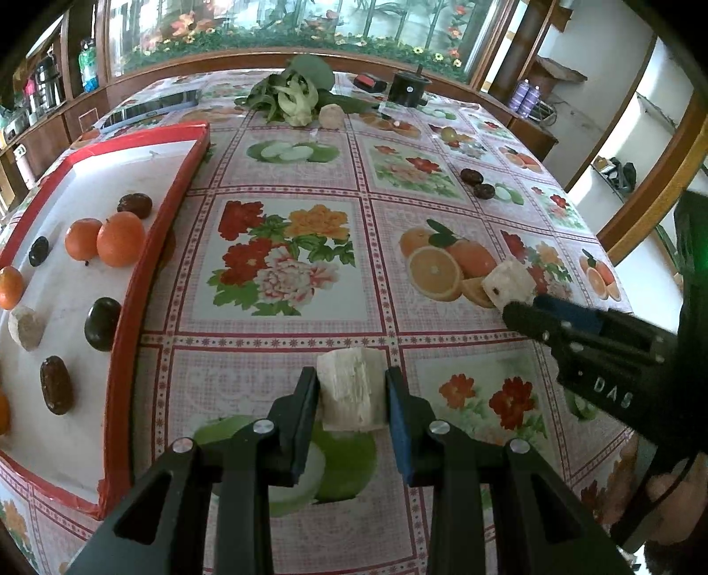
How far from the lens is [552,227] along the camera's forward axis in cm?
26.3

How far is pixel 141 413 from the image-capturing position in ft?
0.32

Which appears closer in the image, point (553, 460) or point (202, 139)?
point (553, 460)

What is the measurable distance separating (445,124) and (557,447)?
0.47 meters

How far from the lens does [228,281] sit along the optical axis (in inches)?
5.67

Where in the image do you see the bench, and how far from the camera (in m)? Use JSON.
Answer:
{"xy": [283, 336], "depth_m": 0.135}

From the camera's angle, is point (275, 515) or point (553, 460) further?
point (553, 460)

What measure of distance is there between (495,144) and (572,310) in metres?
0.37

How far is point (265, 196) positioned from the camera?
0.606 feet

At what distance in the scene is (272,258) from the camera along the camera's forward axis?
6.23 inches

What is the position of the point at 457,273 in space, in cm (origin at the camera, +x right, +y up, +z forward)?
(7.8, 2.3, 18.6)

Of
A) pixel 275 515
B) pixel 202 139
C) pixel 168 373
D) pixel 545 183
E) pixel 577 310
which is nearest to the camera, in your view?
pixel 275 515

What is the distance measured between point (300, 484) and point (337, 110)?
12.97 inches

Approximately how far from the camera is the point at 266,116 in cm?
26.0

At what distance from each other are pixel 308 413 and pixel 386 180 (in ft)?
0.68

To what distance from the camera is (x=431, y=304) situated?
166 mm

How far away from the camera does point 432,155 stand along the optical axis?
0.28 meters

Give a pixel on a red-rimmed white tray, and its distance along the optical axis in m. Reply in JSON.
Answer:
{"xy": [128, 319], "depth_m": 0.097}

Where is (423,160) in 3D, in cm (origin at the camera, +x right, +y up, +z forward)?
(8.3, 16.2, 26.7)
